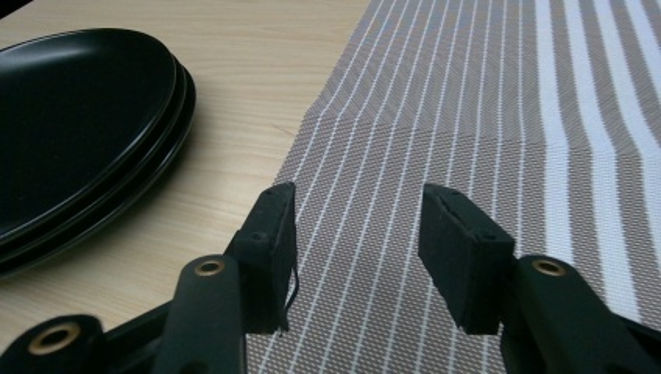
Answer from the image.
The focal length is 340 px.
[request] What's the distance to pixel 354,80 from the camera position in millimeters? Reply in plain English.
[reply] Maybe 265 millimeters.
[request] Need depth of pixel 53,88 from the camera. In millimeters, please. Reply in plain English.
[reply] Approximately 257 millimeters.
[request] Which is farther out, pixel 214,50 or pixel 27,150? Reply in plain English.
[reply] Pixel 214,50, I'd say.
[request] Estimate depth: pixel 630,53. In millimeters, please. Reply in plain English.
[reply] Depth: 244 millimeters.
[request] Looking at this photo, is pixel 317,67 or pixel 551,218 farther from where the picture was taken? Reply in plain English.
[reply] Pixel 317,67 sits farther back.
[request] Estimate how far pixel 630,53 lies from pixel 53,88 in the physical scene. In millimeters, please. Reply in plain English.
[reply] Roughly 429 millimeters.
